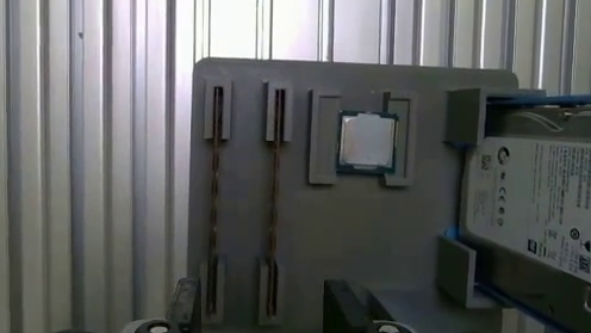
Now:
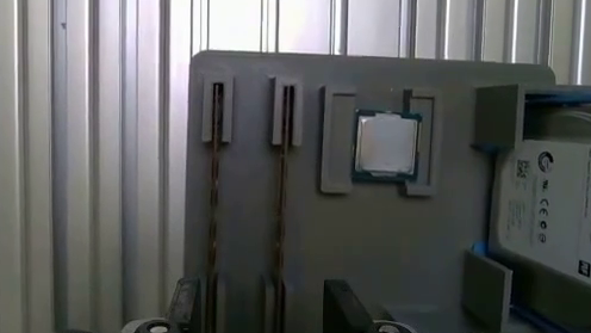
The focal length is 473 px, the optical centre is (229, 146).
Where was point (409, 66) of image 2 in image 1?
[387, 71]
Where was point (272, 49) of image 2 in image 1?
[266, 56]
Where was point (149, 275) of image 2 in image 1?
[156, 257]
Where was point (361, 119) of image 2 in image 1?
[345, 119]
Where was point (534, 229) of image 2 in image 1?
[494, 214]
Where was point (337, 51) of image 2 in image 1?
[324, 57]
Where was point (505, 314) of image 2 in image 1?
[470, 290]
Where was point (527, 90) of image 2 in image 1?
[488, 93]
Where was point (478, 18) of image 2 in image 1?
[450, 28]
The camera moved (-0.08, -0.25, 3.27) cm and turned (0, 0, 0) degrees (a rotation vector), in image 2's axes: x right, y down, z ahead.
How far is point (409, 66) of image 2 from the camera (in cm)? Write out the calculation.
In image 1: (387, 71)
Lens distortion: small
With the camera's turn undone = (387, 71) rotated by (0, 0, 0) degrees = (387, 71)
Parallax in x = 387 - 409 = -22 px
Pixels from centre = 387 - 229 = 158 px
Depth = (focal length * move right - pixels from centre * move ahead) / parallax = (473 * (-0.08) - 158 * 3.27) / (-22) = (-37.84 - 516.66) / (-22) = -554.5 / (-22) = 25.2 cm
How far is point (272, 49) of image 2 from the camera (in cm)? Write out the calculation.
In image 1: (266, 56)
Lens distortion: small
With the camera's turn undone = (266, 56) rotated by (0, 0, 0) degrees = (266, 56)
Parallax in y = 56 - 49 = 7 px, too small to triangulate
Depth by eye ≈ 26.2 cm
